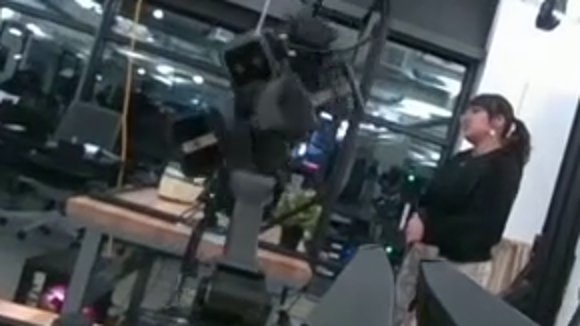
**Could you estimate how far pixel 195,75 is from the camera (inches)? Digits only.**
188.8

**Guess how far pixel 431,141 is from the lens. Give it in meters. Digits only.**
4.847

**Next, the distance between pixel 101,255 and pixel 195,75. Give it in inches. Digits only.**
109.8

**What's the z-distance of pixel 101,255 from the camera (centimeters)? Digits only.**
217.0

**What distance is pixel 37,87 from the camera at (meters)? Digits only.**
4.751

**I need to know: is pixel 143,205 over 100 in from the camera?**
No.

